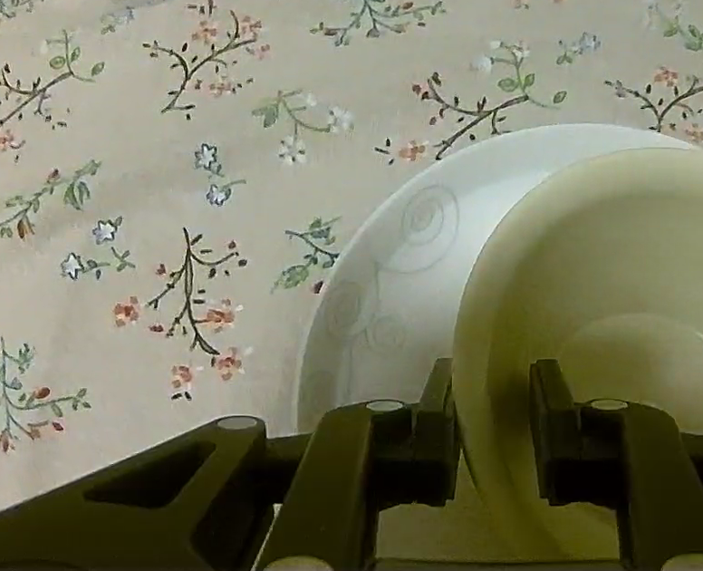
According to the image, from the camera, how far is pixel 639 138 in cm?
19.2

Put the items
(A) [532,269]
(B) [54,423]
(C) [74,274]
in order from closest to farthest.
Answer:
(A) [532,269]
(B) [54,423]
(C) [74,274]

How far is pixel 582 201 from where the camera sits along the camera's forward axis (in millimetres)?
150

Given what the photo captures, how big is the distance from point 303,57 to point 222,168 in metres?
0.061

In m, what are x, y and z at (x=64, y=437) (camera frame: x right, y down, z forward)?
(-0.101, 0.053, 0.216)

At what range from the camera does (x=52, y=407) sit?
0.220 m

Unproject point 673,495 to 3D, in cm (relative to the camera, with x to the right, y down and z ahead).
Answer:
(3.7, 2.6, 7.1)

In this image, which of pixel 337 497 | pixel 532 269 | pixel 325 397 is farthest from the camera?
pixel 325 397

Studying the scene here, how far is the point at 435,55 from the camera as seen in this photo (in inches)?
10.58

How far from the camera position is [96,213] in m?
0.248

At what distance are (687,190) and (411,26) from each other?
16.4cm

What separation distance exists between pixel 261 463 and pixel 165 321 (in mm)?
146

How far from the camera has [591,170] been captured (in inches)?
5.91

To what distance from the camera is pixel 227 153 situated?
0.255 meters

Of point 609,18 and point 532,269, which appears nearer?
point 532,269

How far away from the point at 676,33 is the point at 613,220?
0.180 meters

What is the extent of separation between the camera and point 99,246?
0.798 ft

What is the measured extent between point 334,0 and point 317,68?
0.131ft

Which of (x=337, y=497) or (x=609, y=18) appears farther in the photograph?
(x=609, y=18)

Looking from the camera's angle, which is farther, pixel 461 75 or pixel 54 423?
pixel 461 75

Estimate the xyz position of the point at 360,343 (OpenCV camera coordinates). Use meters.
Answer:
(0.002, 0.016, 0.189)

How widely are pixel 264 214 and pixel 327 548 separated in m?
0.187

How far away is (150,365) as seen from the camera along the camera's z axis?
0.225m
